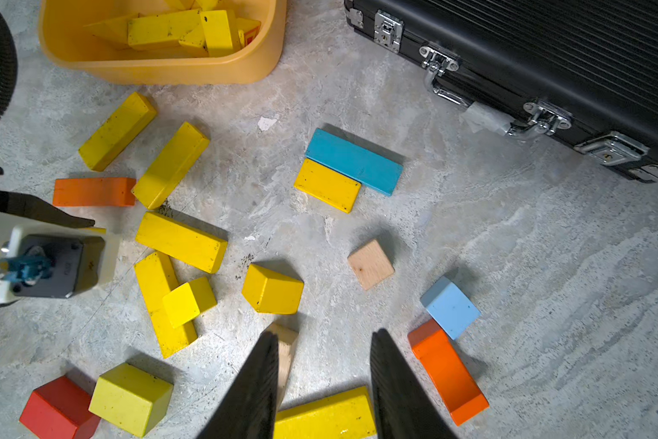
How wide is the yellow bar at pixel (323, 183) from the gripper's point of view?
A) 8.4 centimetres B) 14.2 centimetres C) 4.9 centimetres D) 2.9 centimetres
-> D) 2.9 centimetres
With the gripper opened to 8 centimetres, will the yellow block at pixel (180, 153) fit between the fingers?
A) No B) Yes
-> B) Yes
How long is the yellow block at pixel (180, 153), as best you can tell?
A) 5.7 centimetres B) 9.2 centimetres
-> B) 9.2 centimetres
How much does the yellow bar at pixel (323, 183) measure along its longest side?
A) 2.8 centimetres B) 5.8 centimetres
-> B) 5.8 centimetres
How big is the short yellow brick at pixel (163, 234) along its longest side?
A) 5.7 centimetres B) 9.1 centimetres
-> B) 9.1 centimetres
